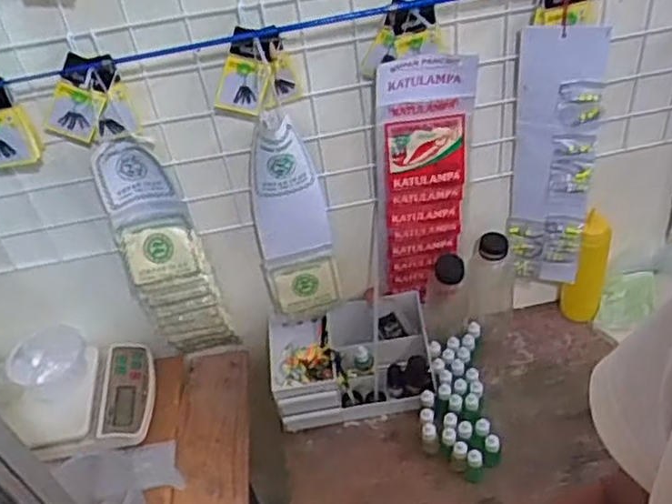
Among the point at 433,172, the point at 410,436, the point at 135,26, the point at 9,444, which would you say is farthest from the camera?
the point at 410,436

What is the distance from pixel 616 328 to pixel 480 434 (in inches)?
11.28

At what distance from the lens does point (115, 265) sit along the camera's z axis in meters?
0.955

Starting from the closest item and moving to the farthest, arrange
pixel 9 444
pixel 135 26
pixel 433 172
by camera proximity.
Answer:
pixel 9 444
pixel 135 26
pixel 433 172

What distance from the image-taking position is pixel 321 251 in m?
0.970

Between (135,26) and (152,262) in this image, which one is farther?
(152,262)

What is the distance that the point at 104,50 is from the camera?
2.502 ft

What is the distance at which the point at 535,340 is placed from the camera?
3.555ft

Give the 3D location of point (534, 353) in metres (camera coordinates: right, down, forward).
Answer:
(0.295, 0.151, 1.070)

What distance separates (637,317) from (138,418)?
723mm

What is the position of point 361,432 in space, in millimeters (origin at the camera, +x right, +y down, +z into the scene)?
(36, 254, 1020)

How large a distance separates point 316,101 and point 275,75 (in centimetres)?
6.6

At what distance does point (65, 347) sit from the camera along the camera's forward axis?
3.326 ft

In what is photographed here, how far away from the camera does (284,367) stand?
3.332ft

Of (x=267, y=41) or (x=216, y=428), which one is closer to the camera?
(x=267, y=41)

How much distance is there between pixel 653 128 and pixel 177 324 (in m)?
0.676

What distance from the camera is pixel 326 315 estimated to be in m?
1.066

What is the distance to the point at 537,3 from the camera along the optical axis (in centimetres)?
75.8

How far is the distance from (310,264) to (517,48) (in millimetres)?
382

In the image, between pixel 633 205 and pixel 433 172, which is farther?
pixel 633 205

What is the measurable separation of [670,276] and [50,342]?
0.893 metres

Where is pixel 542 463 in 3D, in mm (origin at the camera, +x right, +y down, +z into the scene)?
(270, 277, 941)

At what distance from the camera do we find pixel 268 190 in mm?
875
